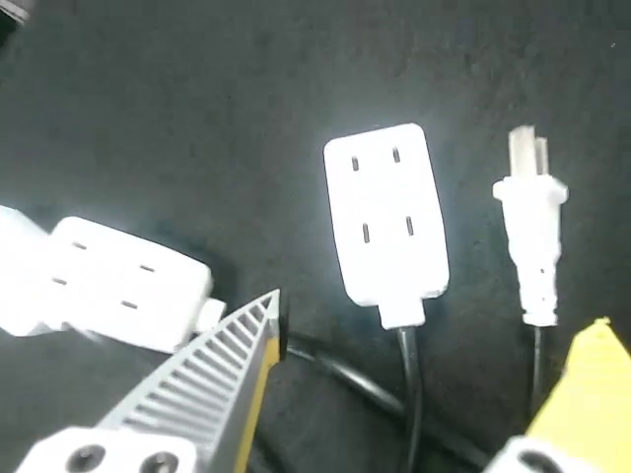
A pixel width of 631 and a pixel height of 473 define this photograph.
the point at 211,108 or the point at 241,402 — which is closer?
the point at 241,402

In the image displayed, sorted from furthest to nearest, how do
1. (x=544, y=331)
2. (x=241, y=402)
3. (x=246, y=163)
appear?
(x=246, y=163)
(x=544, y=331)
(x=241, y=402)

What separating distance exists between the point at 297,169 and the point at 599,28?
99mm

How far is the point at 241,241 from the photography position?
142 mm

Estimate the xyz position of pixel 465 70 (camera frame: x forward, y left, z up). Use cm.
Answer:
(13.8, -4.9, 4.9)

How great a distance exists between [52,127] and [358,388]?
140 mm

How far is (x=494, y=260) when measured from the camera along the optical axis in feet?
0.42

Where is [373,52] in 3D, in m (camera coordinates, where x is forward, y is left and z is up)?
(0.145, -0.022, 0.057)

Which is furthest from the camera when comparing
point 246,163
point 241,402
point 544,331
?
point 246,163

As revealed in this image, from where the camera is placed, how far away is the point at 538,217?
11.5 centimetres

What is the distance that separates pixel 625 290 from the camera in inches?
4.71

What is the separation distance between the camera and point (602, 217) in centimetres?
12.4

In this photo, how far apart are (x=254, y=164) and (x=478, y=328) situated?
8.4 cm

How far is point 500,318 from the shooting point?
125 millimetres

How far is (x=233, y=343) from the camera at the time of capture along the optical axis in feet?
0.34

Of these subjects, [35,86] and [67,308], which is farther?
[35,86]

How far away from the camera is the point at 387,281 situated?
113mm

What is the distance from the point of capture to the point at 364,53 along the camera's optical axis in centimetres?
14.5

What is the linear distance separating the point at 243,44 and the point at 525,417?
0.14 meters

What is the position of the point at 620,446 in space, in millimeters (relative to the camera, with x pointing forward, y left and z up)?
(77, -55, -38)

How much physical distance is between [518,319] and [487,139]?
5.3 cm

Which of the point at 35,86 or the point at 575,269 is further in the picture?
the point at 35,86
